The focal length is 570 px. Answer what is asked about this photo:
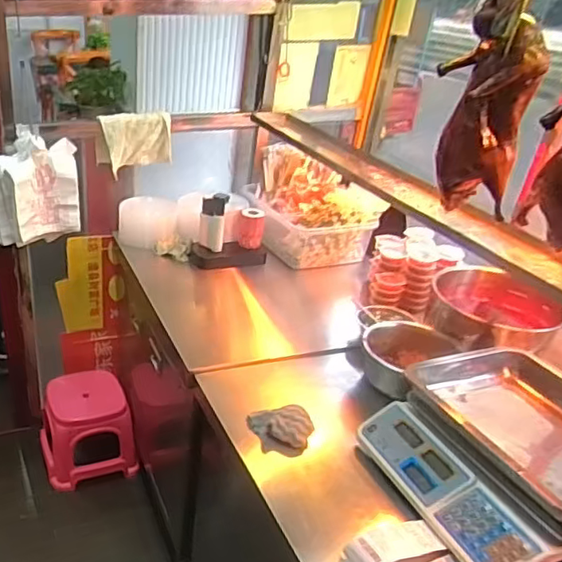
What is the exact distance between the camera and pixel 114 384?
1949mm

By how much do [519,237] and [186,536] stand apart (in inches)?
40.40

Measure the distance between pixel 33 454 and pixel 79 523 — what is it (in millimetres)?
436

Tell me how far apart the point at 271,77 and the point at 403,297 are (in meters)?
0.81

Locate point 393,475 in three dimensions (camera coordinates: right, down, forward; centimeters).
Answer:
(17.5, 33.1, 100.3)

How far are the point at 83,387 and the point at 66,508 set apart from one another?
0.42 metres

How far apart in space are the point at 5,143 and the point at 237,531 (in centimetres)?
122.0

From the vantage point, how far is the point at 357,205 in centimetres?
181.0

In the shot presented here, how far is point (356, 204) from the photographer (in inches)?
71.20

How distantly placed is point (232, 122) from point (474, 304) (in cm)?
136.0

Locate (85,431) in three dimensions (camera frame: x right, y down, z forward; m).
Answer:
(-0.701, 0.539, 1.899)

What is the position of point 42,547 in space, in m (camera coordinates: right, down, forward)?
(-0.713, 0.802, 1.528)

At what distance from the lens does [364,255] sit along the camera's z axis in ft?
6.19

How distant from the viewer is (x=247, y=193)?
6.476ft

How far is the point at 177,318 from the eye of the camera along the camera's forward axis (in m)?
1.97

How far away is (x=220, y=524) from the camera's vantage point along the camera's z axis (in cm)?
129.1

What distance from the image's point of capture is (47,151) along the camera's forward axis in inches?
62.01

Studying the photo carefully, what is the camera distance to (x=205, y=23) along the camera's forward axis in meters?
2.48
